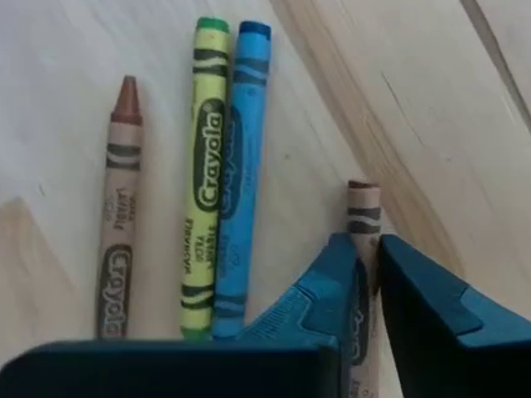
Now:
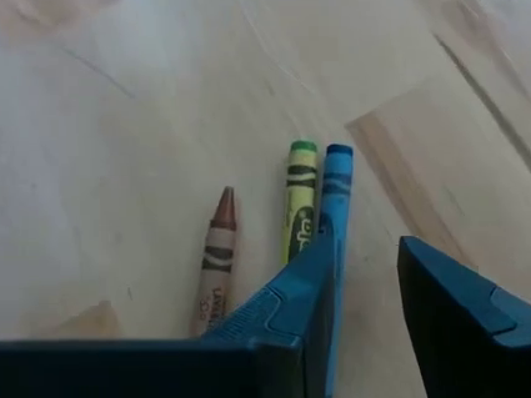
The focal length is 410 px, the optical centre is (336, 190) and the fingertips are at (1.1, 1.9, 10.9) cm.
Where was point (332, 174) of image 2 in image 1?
[244, 58]
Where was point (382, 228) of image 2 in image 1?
[305, 119]
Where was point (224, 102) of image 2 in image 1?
out of view
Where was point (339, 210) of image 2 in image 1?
[250, 102]
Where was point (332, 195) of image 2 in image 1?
[243, 84]
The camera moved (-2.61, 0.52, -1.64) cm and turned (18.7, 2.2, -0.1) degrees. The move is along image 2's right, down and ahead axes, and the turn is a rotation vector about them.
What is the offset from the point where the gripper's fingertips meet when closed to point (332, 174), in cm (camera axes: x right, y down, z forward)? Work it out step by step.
Same point in image 1: (244, 58)
Lens distortion: small
Corrected for the turn = (244, 58) rotated by (-18.7, -2.2, 0.1) degrees = (232, 195)
Parallax in x = 232 − 332 = -100 px
Pixels from centre = 232 − 336 = -104 px
Depth = (focal length × move right − pixels from centre × move ahead) / parallax = (410 × (-2.61) − (-104) × (-1.64)) / (-100) = (-1070.1 − 170.56) / (-100) = -1240.66 / (-100) = 12.4 cm
Right of the camera = (x − centre x) × depth / focal length = (332 − 336) × 12.4 / 410 = -0.1 cm
Down from the camera = (y − centre y) × depth / focal length = (174 − 190) × 12.4 / 410 = -0.5 cm
From the fingertips = (right, down, depth) − fingertips = (-0.1, -0.5, 12.4) − (1.1, 1.9, 10.9) = (-1.2, -2.4, 1.5) cm
Between the fingers? no
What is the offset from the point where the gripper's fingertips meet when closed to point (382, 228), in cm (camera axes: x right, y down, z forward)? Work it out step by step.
Same point in image 1: (305, 119)
Lens distortion: small
Corrected for the turn = (305, 119) rotated by (-18.7, -2.2, 0.1) degrees = (289, 254)
Parallax in x = 289 − 382 = -93 px
Pixels from centre = 289 − 336 = -47 px
Depth = (focal length × move right − pixels from centre × move ahead) / parallax = (410 × (-2.61) − (-47) × (-1.64)) / (-93) = (-1070.1 − 77.08) / (-93) = -1147.18 / (-93) = 12.3 cm
Right of the camera = (x − centre x) × depth / focal length = (382 − 336) × 12.3 / 410 = 1.4 cm
Down from the camera = (y − centre y) × depth / focal length = (228 − 190) × 12.3 / 410 = 1.1 cm
From the fingertips = (right, down, depth) − fingertips = (1.4, 1.1, 12.3) − (1.1, 1.9, 10.9) = (0.3, -0.8, 1.4) cm
Between the fingers? no
